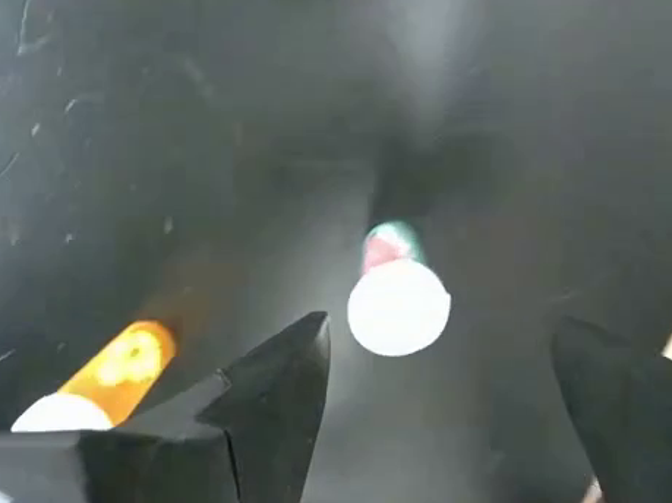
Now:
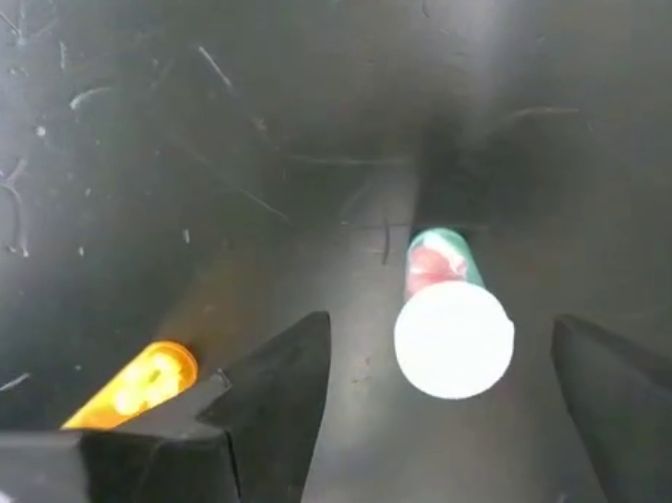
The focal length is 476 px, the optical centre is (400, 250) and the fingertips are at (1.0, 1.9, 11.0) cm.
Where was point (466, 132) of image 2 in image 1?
[416, 140]
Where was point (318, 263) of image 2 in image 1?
[287, 252]
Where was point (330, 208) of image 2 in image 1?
[296, 202]
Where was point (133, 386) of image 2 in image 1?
[116, 361]
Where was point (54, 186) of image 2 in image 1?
[45, 179]
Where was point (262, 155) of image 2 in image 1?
[237, 156]
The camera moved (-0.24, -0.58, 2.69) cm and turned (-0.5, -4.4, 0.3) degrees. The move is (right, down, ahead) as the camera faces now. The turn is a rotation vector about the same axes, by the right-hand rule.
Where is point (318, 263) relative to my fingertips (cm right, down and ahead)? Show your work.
Same point in image 1: (287, 252)
Lens distortion: small
Without the rotation = (287, 252) rotated by (0.5, 4.4, -0.3) degrees = (325, 248)
Parallax in y = 248 − 263 = -15 px
Pixels from centre = 248 − 250 = -2 px
Depth = (focal length × move down − pixels from centre × move ahead) / parallax = (476 × (-0.58) − (-2) × 2.69) / (-15) = (-276.08 − (-5.38)) / (-15) = -270.7 / (-15) = 18.0 cm
Right of the camera = (x − centre x) × depth / focal length = (318 − 400) × 18.0 / 476 = -3.1 cm
Down from the camera = (y − centre y) × depth / focal length = (263 − 250) × 18.0 / 476 = 0.5 cm
From the fingertips = (right, down, depth) − fingertips = (-3.1, 0.5, 18.0) − (1.0, 1.9, 11.0) = (-4.1, -1.4, 7.0) cm
Would closing now pinch that exact spot? no
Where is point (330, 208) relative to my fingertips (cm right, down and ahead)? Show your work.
Same point in image 1: (296, 202)
Lens distortion: small
Without the rotation = (296, 202) rotated by (0.5, 4.4, -0.3) degrees = (333, 199)
Parallax in y = 199 − 208 = -9 px, too small to triangulate
Estimated depth ≈ 16.4 cm
Right of the camera = (x − centre x) × depth / focal length = (330 − 400) × 16.4 / 476 = -2.4 cm
Down from the camera = (y − centre y) × depth / focal length = (208 − 250) × 16.4 / 476 = -1.4 cm
From the fingertips = (right, down, depth) − fingertips = (-2.4, -1.4, 16.4) − (1.0, 1.9, 11.0) = (-3.4, -3.3, 5.4) cm
Would closing now pinch that exact spot? no
